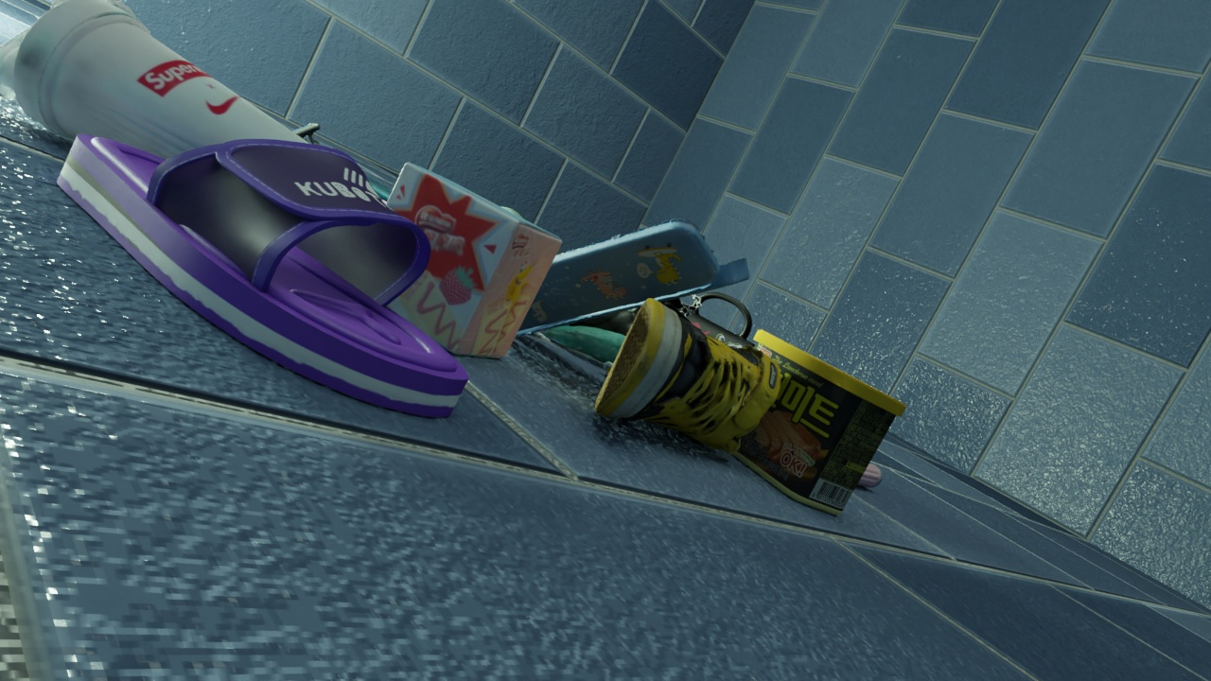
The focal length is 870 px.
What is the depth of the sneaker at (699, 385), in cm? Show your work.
Opposite edges: (619, 349), (761, 419)
Real size across the view ≈ 11.3 cm
Size in the image = sqrt((761 - 619)^2 + (419 - 349)^2) = 158 px
Depth = focal length * real size / size in the image = 870 * 11.3 / 158 = 62.2 cm
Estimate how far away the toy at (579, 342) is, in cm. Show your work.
Opposite edges: (543, 331), (618, 351)
Real size across the view ≈ 7.7 cm
Size in the image = sqrt((618 - 543)^2 + (351 - 331)^2) = 78 px
Depth = focal length * real size / size in the image = 870 * 7.7 / 78 = 85.9 cm
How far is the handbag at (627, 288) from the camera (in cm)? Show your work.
Opposite edges: (568, 302), (716, 260)
Real size across the view ≈ 16.8 cm
Size in the image = sqrt((716 - 568)^2 + (302 - 260)^2) = 154 px
Depth = focal length * real size / size in the image = 870 * 16.8 / 154 = 94.9 cm
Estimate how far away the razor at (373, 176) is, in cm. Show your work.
Opposite edges: (302, 125), (390, 191)
Real size across the view ≈ 10.7 cm
Size in the image = sqrt((390 - 302)^2 + (191 - 125)^2) = 110 px
Depth = focal length * real size / size in the image = 870 * 10.7 / 110 = 84.6 cm
